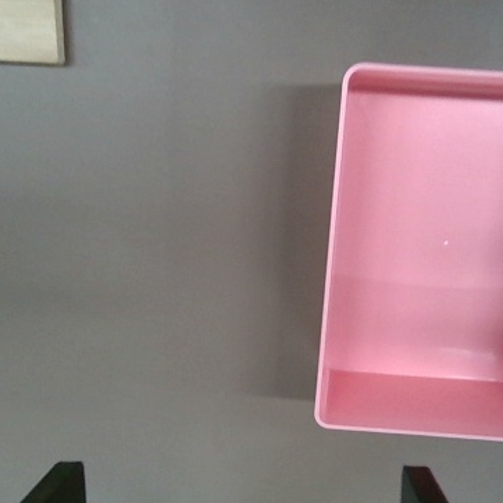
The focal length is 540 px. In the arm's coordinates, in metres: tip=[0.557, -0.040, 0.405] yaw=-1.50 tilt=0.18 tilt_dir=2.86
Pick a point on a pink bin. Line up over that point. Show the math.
Pink bin: at (485, 186)
Spot straight below the gripper: (293, 228)
Gap right in the picture ≈ 0.189 m
Gap up in the picture ≈ 0.041 m
Picture right, in the arm's axes = (cos(yaw), sin(yaw)) = (cos(-1.50), sin(-1.50)) = (0.071, -0.997)
Picture up, in the arm's axes = (-sin(yaw), cos(yaw)) = (0.997, 0.071)
Move = gap right × picture right + gap up × picture up = 0.189 × (0.071, -0.997) + 0.041 × (0.997, 0.071) = (0.054, -0.186) m
Goal = tip + move = (0.557, -0.040) + (0.054, -0.186) = (0.611, -0.226) m
Length of the move = √(0.054² + (-0.186)²) = 0.194 m
Lined up before moving (within 0.02 m)? 0.194 ≥ 0.02, so no
